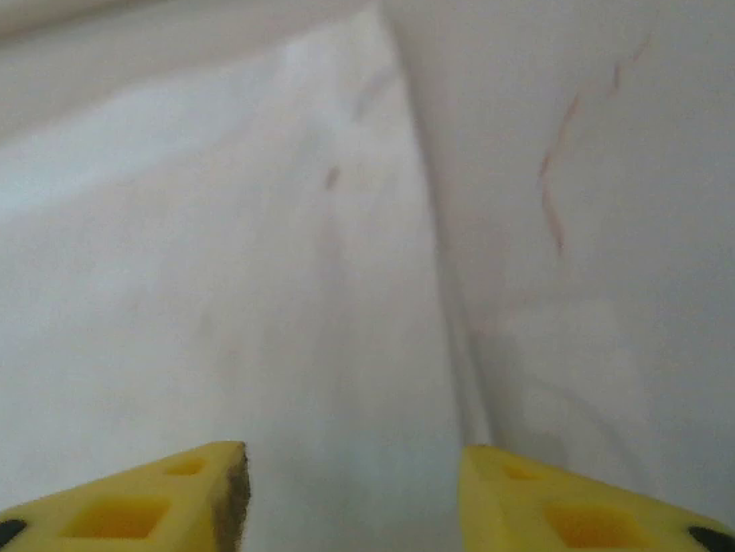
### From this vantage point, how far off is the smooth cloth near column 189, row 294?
13.4 cm

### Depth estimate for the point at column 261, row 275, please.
13.1 cm

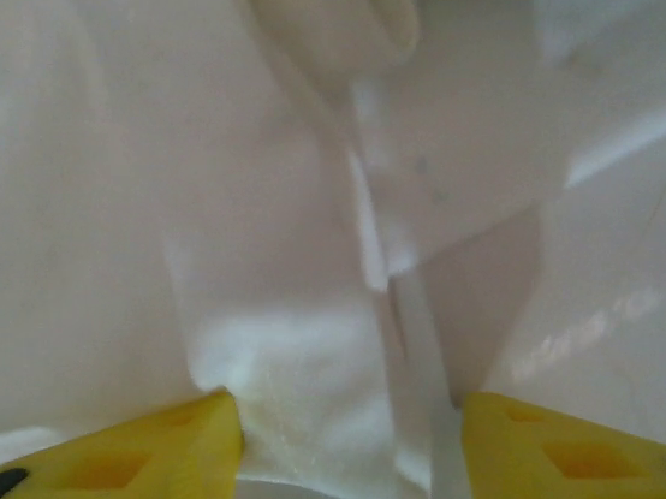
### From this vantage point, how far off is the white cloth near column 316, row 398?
8.8 cm

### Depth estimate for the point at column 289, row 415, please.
8.9 cm

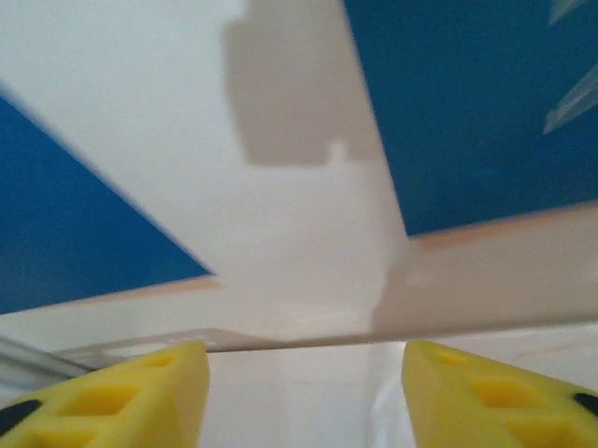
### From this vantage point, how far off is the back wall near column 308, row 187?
16.6 cm

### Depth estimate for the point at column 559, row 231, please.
18.6 cm

